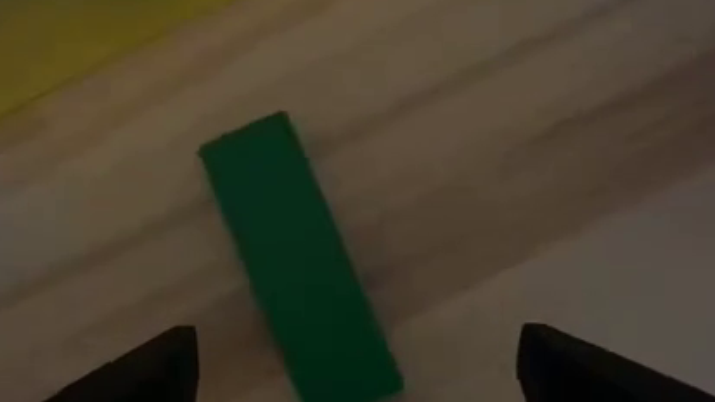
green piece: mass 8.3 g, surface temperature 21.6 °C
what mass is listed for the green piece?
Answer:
8.3 g
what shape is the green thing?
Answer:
Long, narrow rectangle
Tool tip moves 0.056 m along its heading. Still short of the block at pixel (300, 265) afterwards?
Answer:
No
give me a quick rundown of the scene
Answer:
A green piece lies at an angle on a surface with a wood-grain look, between two dark gripper fingertips at the bottom edge. Part of something yellow shows in the top left corner. The image is quite dark.
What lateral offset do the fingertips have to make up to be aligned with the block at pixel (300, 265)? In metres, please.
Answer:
left by 0.012
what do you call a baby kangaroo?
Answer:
A joey
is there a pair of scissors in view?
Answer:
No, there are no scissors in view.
